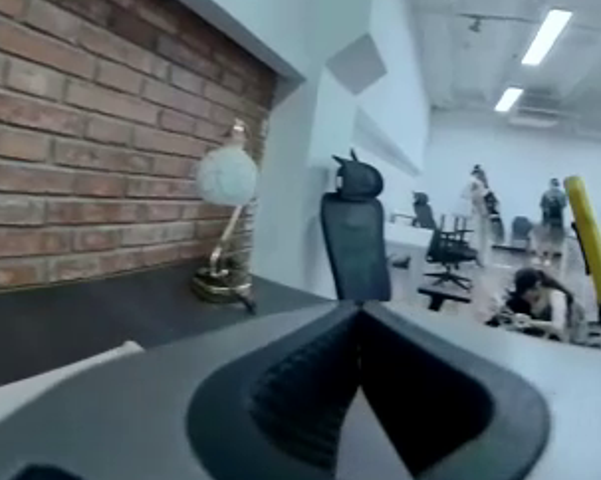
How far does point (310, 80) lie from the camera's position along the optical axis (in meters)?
1.009

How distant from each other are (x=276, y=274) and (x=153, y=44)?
859mm

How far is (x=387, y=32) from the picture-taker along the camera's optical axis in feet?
3.572

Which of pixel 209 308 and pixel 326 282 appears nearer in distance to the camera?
pixel 209 308

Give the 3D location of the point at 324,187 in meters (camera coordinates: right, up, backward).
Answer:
(0.094, 0.212, -1.212)

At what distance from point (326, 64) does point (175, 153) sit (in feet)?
2.093

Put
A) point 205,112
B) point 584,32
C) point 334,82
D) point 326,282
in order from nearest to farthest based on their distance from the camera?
point 205,112 < point 334,82 < point 326,282 < point 584,32

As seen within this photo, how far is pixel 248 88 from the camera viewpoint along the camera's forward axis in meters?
0.948

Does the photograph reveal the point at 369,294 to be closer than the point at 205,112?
No

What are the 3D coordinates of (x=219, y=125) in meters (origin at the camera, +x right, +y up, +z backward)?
(-0.263, 0.342, -0.889)

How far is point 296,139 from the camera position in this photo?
3.517 ft

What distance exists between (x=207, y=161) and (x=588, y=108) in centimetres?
669.6

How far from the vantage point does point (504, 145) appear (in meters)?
4.434

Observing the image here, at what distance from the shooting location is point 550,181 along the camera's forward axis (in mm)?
4142

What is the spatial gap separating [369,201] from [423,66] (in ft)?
13.056

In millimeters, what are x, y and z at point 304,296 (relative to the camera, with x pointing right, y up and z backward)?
(9, -146, -796)

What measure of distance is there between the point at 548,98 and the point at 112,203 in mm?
6358

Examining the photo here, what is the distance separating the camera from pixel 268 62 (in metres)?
0.901

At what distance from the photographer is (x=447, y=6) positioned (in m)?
2.353

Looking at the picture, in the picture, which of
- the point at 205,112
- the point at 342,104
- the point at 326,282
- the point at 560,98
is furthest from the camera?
the point at 560,98

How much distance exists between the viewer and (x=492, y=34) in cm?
264.6

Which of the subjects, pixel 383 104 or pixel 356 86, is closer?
pixel 356 86

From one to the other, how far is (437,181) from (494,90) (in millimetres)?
2040
